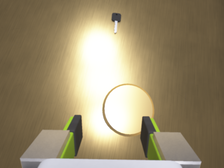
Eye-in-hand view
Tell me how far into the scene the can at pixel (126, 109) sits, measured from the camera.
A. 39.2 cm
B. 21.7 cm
B. 21.7 cm
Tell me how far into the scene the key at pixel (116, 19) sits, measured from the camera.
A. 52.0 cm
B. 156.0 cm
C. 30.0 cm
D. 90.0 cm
C. 30.0 cm
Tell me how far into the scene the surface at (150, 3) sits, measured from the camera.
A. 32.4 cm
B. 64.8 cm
A. 32.4 cm
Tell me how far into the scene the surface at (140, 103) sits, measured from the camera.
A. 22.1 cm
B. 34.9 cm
A. 22.1 cm
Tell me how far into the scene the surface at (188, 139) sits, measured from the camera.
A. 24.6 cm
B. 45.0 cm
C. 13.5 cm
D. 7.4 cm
A. 24.6 cm
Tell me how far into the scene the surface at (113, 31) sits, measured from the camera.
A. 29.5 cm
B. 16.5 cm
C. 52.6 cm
A. 29.5 cm
